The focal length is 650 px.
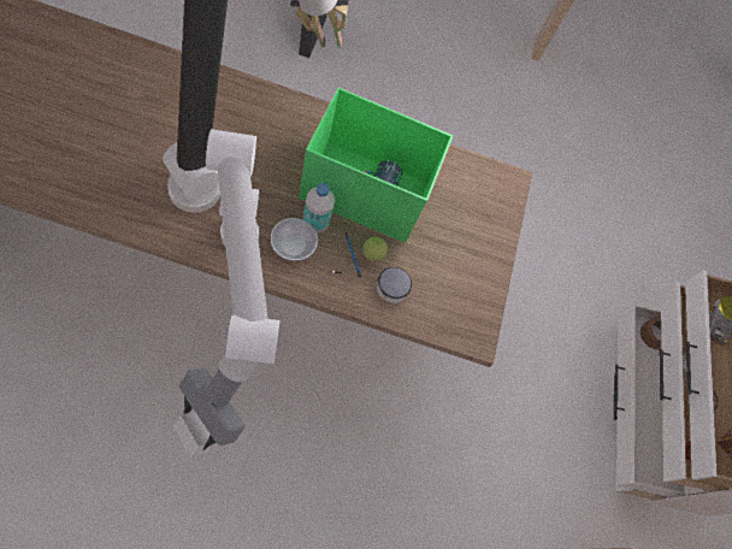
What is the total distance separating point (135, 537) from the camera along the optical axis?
1920mm

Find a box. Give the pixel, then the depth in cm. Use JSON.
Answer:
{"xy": [192, 434], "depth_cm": 110.6}

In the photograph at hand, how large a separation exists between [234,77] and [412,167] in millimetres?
557

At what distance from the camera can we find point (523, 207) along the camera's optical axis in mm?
1787

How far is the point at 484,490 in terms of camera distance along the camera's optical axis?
215.1 centimetres

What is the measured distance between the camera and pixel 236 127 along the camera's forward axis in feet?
5.68

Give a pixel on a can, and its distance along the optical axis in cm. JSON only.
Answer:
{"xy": [394, 284], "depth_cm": 158.8}

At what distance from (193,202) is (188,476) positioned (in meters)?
0.92

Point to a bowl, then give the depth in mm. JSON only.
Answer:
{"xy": [294, 238], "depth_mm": 1625}

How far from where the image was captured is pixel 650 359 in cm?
232.7

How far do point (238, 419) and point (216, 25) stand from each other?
68.1 cm

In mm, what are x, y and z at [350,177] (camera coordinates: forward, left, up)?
(1512, 35, 226)

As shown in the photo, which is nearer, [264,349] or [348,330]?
[264,349]

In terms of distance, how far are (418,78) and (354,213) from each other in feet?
4.50

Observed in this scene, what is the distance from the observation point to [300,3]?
4.256 feet

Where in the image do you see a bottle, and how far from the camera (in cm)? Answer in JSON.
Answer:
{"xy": [319, 207], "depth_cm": 154.0}

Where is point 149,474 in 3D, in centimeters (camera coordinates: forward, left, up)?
(199.5, 66.5, -61.7)

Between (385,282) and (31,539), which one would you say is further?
(31,539)

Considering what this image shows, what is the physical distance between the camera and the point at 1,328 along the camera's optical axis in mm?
2093

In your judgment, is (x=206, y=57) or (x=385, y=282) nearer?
(x=206, y=57)

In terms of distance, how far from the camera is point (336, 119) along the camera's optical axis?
65.68 inches
